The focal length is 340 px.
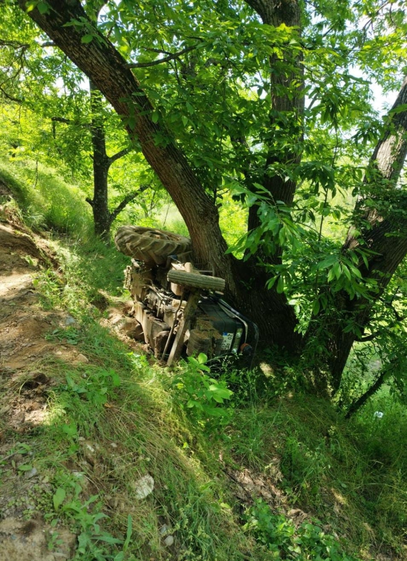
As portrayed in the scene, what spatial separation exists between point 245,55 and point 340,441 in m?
4.33

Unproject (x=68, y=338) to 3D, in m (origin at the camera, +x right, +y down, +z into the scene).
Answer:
(-1.34, 0.57, 3.32)

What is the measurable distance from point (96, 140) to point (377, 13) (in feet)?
21.1

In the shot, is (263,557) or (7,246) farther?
(7,246)

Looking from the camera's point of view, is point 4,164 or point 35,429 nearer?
point 35,429

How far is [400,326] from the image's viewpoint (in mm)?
3875

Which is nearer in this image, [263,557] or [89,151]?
[263,557]

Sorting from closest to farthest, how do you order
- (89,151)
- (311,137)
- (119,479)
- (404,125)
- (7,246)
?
1. (119,479)
2. (404,125)
3. (7,246)
4. (311,137)
5. (89,151)

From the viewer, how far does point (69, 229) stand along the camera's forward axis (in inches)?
312

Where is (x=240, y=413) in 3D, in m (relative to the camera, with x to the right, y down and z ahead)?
(0.39, 1.41, 3.57)

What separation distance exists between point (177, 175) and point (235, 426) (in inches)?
116

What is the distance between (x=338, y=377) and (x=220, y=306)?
6.61 ft

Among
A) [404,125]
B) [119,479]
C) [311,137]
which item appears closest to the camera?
[119,479]

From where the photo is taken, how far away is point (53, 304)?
12.8ft

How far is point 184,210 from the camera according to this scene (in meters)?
4.42

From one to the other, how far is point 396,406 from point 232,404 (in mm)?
3176

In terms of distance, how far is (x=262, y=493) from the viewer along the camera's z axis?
113 inches

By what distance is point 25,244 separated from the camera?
17.4 feet

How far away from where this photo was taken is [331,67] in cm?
362

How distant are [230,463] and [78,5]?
455 centimetres

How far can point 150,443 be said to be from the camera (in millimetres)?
2496

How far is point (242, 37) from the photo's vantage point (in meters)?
3.20

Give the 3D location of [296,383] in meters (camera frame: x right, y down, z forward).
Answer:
(1.21, 1.34, 4.34)
